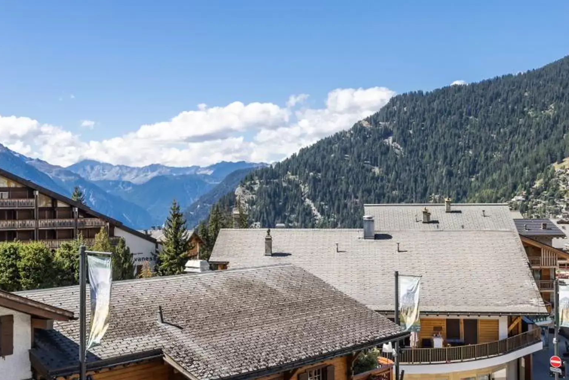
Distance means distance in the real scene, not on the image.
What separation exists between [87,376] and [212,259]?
1273 inches

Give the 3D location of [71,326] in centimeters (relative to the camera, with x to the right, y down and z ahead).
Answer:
(-616, 395, 2038)

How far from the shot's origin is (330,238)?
51229 millimetres

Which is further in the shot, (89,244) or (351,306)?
(89,244)

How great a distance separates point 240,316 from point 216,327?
68.0 inches

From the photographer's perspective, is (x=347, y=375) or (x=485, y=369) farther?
(x=485, y=369)

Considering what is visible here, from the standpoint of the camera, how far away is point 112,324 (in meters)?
21.3

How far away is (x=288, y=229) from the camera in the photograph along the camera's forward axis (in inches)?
2065

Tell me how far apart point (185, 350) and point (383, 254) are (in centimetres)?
2810

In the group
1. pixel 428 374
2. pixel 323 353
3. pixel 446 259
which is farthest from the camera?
pixel 446 259

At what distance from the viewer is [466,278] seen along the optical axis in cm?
4394

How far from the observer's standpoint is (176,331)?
73.3 feet

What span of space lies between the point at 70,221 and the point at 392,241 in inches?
1665

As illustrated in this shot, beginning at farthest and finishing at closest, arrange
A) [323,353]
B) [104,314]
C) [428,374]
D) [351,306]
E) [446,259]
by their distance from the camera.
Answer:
[446,259]
[428,374]
[351,306]
[323,353]
[104,314]

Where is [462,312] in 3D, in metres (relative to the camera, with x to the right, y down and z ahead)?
(10.06, 6.97, 40.56)

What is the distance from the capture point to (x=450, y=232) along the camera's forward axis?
49.8m

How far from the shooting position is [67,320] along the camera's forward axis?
1909cm

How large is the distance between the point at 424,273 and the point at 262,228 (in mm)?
12508

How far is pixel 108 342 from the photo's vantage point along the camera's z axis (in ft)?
66.3

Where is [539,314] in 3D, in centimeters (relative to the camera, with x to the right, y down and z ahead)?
(1407, 690, 3964)

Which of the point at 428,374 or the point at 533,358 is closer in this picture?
the point at 428,374

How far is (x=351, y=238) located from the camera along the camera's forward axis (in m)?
51.0

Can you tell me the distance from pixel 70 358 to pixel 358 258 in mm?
31130
